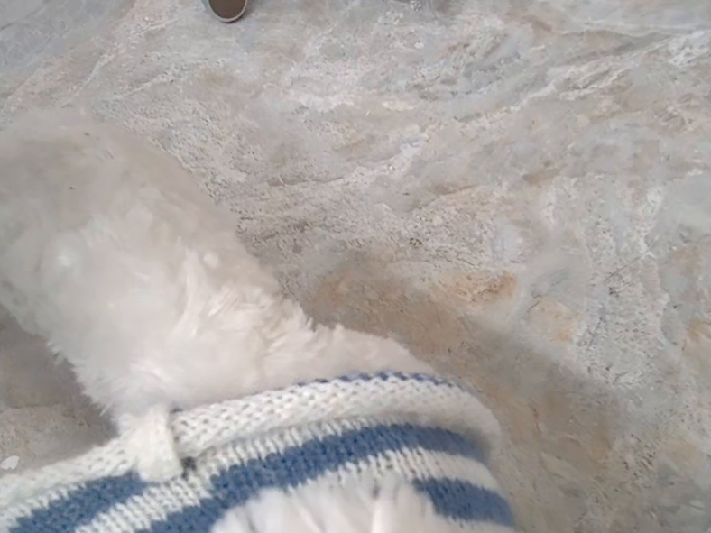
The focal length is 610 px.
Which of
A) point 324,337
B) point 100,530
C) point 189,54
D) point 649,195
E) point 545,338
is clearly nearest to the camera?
point 100,530

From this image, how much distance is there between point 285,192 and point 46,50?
0.24 metres

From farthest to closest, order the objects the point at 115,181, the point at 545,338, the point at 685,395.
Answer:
1. the point at 545,338
2. the point at 685,395
3. the point at 115,181

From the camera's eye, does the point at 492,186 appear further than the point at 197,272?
Yes

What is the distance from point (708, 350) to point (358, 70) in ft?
0.76

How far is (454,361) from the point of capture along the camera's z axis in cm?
25.8

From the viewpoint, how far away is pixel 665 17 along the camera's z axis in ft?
1.13

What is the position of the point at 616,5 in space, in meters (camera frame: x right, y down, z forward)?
(0.138, -0.125, 0.355)

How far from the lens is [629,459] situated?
0.22 meters

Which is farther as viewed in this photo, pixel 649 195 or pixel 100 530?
pixel 649 195

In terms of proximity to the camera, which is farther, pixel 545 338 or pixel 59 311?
pixel 545 338

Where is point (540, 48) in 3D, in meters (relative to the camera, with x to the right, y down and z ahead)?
(0.097, -0.104, 0.350)

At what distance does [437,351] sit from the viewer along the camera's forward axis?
0.26m

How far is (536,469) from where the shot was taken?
227 mm

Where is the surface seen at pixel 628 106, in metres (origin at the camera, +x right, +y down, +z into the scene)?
(0.131, -0.069, 0.316)

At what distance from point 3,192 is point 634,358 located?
22.6 cm

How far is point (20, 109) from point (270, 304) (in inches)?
14.01

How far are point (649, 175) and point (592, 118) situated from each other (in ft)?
0.14

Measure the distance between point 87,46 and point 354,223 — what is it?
0.846 feet

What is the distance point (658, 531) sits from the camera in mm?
208

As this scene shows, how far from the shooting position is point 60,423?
0.28 m

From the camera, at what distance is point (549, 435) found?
234 millimetres

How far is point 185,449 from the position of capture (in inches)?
4.40
